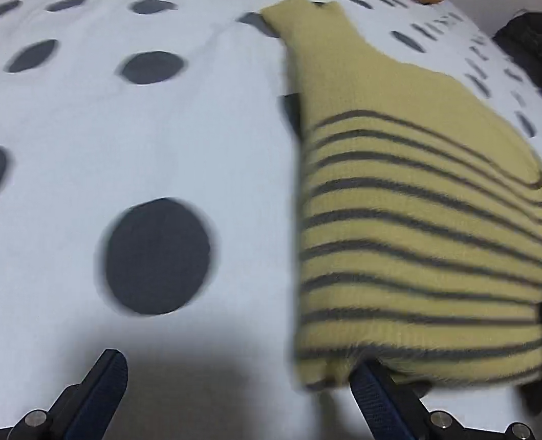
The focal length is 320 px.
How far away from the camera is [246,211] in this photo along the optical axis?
0.165 meters

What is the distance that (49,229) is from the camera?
0.436 feet

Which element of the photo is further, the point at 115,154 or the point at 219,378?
the point at 115,154

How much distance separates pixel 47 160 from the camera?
0.154 meters

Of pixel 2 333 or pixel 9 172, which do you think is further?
pixel 9 172

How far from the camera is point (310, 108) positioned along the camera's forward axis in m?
0.191

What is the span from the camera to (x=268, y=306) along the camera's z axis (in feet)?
0.459

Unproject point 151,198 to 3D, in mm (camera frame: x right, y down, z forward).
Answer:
(-62, -12, 156)

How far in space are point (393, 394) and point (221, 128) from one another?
0.174 m

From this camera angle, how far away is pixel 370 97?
0.173 meters

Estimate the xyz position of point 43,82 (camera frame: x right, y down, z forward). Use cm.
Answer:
(-17.9, -12.3, 19.2)

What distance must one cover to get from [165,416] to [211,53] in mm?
269

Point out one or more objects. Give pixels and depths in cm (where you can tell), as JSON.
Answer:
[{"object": "black bag", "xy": [540, 41]}, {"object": "white dotted bedcover", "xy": [38, 178], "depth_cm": 14.6}]

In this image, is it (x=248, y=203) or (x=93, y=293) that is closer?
(x=93, y=293)

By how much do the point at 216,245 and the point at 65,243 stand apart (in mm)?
77

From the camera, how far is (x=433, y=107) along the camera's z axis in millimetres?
186

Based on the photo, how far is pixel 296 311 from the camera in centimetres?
14.2

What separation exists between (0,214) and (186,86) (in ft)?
0.502
